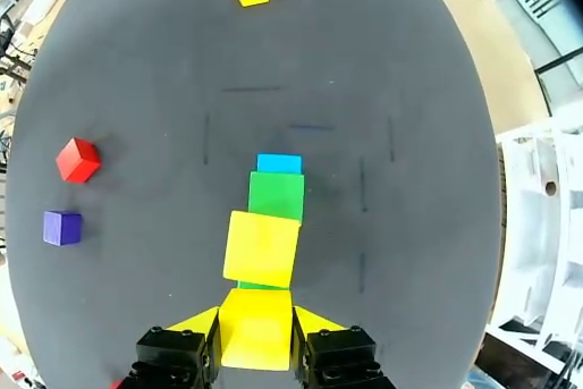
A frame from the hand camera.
Prompt: Any idea how wide the yellow cube at 261,242 is in centimeters?
Response: 2.9 centimeters

Prompt: Which of the purple cube at 61,226 and the yellow cube at 261,242 is at the greater distance from the camera?
Response: the purple cube

Prompt: For the red cube at 79,160 and the green cube at 276,192, whose distance to the camera is larger?
Response: the red cube

